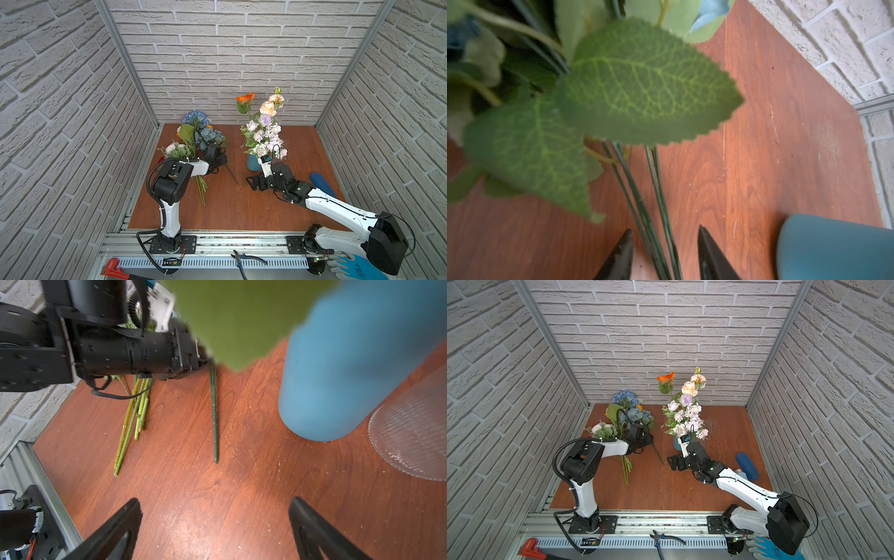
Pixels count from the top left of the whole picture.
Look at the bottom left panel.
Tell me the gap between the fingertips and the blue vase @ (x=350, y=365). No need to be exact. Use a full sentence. The straight-line distance between the gripper tips and the blue vase @ (x=350, y=365) is 117 millimeters.
